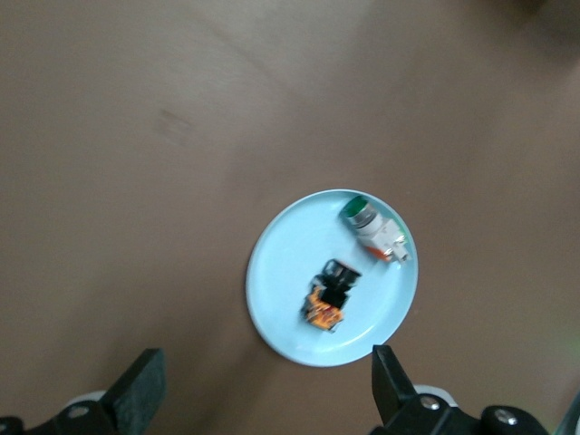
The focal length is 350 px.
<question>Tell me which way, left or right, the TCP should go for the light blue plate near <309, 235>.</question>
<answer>I'd say right.</answer>
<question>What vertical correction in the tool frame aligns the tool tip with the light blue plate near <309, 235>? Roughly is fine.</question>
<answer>Nudge it 3 cm up.</answer>
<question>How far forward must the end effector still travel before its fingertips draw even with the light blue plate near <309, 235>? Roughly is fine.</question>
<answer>Looks like 20 cm.</answer>
